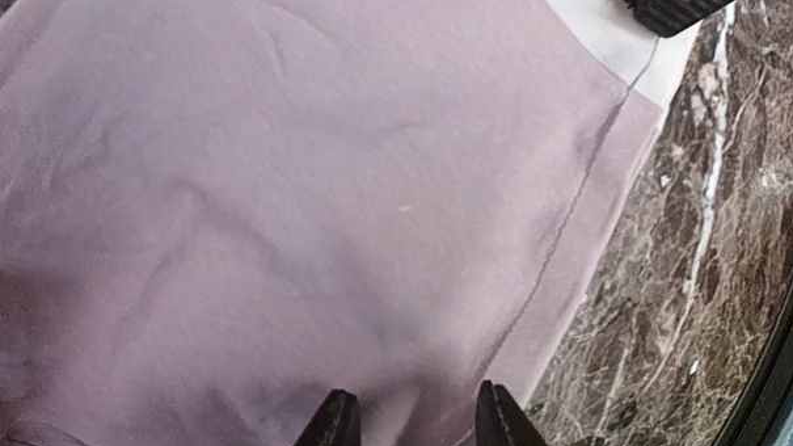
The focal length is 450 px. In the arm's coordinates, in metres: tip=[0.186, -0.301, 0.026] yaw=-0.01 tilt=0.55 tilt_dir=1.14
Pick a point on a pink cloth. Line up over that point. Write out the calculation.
Pink cloth: pixel (316, 154)
Spot straight below the gripper: (404, 383)
Offset right in the picture ~ -0.021 m
Offset up in the picture ~ 0.059 m
Picture right, in the arm's axes = (cos(yaw), sin(yaw)) = (cos(-0.01), sin(-0.01)) = (1.000, -0.010)
Picture up, in the arm's axes = (-sin(yaw), cos(yaw)) = (0.010, 1.000)
Move = offset right * picture right + offset up * picture up = -0.021 * (1.000, -0.010) + 0.059 * (0.010, 1.000) = (-0.020, 0.059) m
Goal = tip + move = (0.186, -0.301) + (-0.020, 0.059) = (0.166, -0.242) m
Length of the move = sqrt((-0.020)**2 + 0.059**2) = 0.062 m
Already lined up (within 0.02 m)? 0.062 >= 0.02, so no
